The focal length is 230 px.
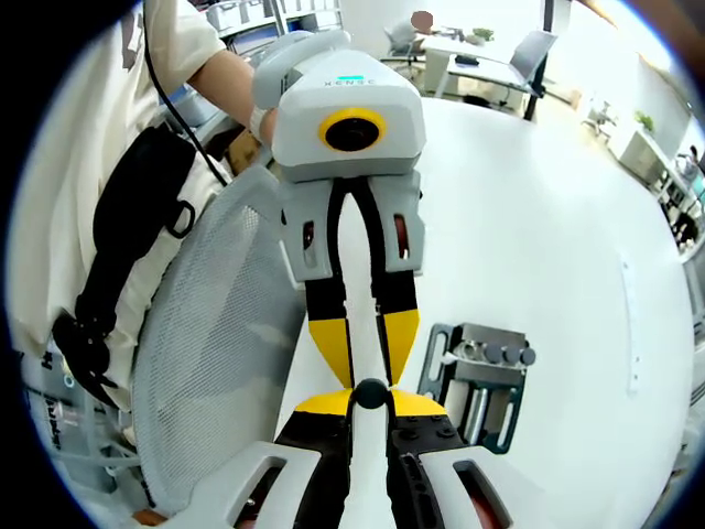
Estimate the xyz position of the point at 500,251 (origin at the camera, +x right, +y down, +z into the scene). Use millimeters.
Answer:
(209, -41, 309)

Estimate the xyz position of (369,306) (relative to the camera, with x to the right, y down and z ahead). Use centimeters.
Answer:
(0.9, 3.6, 30.0)

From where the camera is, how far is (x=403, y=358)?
0.430 ft

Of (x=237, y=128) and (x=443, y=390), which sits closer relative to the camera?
(x=443, y=390)

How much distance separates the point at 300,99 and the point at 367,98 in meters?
0.026

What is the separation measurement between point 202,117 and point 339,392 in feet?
5.271

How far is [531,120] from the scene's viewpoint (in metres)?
0.559

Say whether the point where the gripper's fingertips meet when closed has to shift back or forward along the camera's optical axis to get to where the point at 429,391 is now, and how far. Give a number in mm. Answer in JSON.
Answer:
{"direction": "forward", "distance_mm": 118}

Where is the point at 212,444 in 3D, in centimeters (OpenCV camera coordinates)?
(-20.2, 22.2, 20.5)

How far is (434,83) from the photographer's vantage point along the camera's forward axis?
2190 millimetres

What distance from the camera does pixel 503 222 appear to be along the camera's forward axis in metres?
0.330

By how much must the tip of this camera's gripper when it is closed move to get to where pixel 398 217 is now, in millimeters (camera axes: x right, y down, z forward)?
(17, -97, 6)

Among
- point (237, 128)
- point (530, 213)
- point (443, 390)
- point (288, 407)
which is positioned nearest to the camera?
point (443, 390)

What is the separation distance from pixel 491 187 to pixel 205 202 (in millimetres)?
453

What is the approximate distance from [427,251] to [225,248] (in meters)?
0.271

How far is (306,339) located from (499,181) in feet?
1.440

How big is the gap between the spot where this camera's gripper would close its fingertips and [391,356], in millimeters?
22

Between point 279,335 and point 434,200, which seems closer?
point 279,335

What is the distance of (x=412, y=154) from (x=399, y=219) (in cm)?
3.9

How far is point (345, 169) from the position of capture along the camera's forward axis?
115mm

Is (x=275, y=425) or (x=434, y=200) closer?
(x=275, y=425)

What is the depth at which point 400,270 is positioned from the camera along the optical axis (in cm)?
13.0

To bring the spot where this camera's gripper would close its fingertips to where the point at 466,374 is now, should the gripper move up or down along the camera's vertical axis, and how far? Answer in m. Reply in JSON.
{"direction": "down", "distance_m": 0.036}

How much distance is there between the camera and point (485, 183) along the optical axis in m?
0.369

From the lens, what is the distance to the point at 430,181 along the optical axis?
38.0cm

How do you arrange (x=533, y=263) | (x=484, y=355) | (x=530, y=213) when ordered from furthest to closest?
(x=530, y=213) > (x=533, y=263) > (x=484, y=355)

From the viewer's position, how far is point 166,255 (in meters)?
0.173
